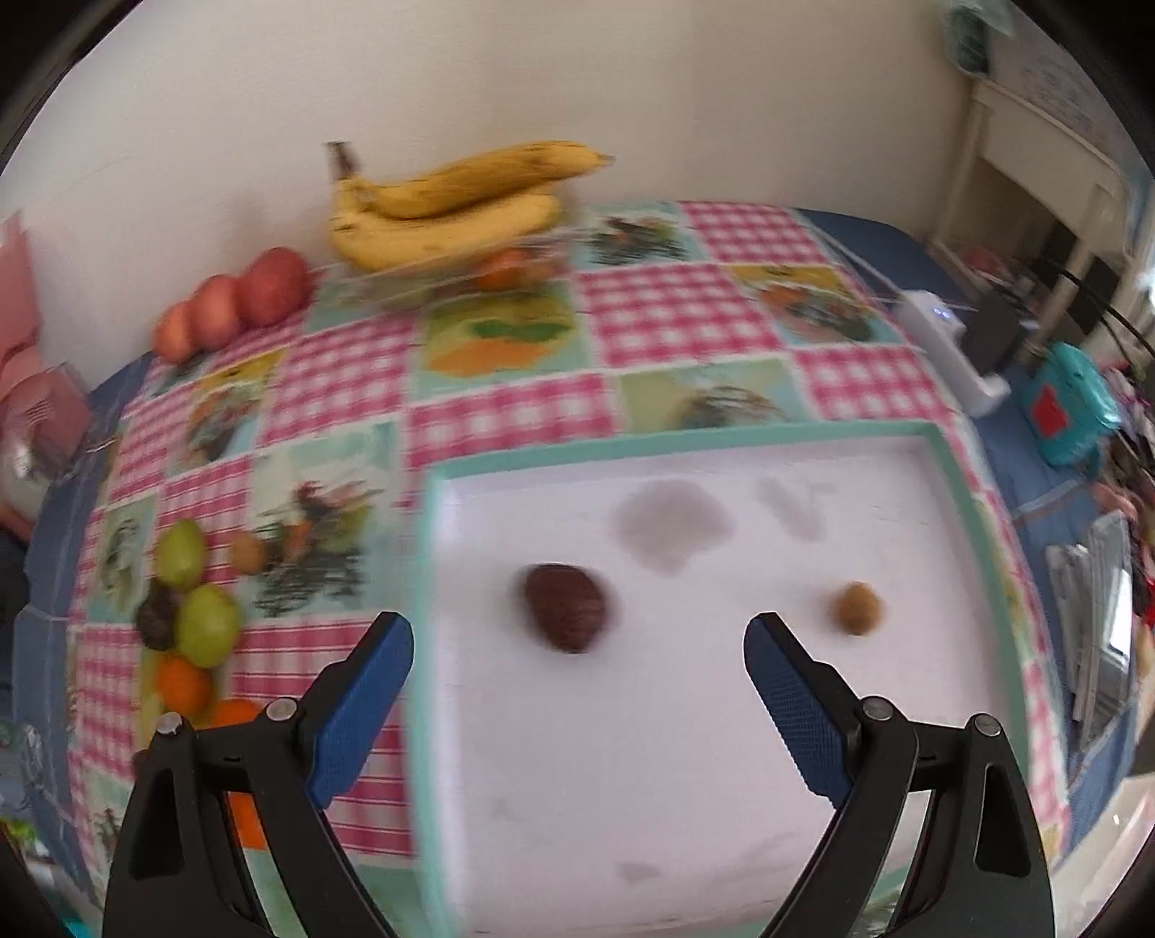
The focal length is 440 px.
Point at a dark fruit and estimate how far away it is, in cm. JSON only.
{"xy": [567, 604], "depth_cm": 17.1}
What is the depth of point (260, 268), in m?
0.293
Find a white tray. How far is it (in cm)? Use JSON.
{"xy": [623, 786], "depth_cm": 15.6}
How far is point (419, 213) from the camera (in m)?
0.269
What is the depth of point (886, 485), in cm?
21.2
